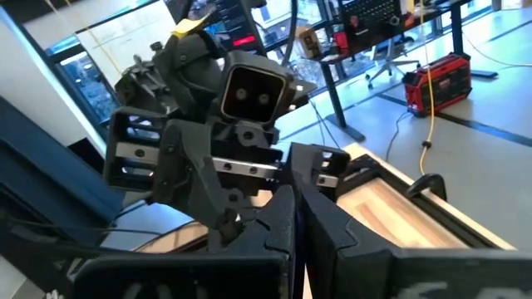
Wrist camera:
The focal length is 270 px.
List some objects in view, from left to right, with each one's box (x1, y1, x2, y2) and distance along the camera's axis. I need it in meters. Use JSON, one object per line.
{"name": "whiteboard", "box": [77, 1, 175, 86], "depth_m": 2.735}
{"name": "computer monitor", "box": [188, 0, 265, 56], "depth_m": 0.871}
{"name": "cardboard box", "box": [295, 27, 322, 58], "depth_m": 2.415}
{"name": "black desk", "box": [313, 0, 497, 142], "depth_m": 2.590}
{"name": "office chair", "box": [365, 34, 421, 89], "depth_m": 3.064}
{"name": "red toolbox", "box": [402, 53, 472, 117], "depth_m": 2.174}

